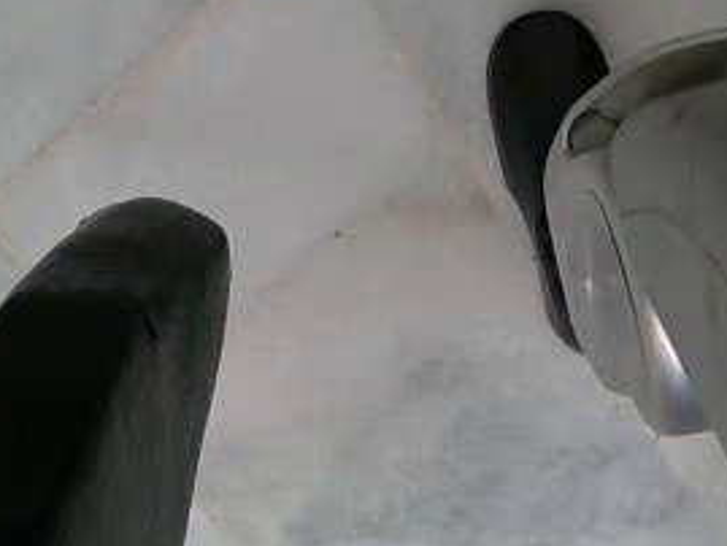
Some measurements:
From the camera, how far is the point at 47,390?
6.8 centimetres.
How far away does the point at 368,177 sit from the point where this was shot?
62.1 centimetres.
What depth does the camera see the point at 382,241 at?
62.8 centimetres.
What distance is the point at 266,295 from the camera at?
64.2 centimetres.
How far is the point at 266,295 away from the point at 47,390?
57.4 centimetres.
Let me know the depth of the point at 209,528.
67.5 centimetres.
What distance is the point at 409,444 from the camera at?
65.1 centimetres.
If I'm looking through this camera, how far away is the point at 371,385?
64.6 centimetres.
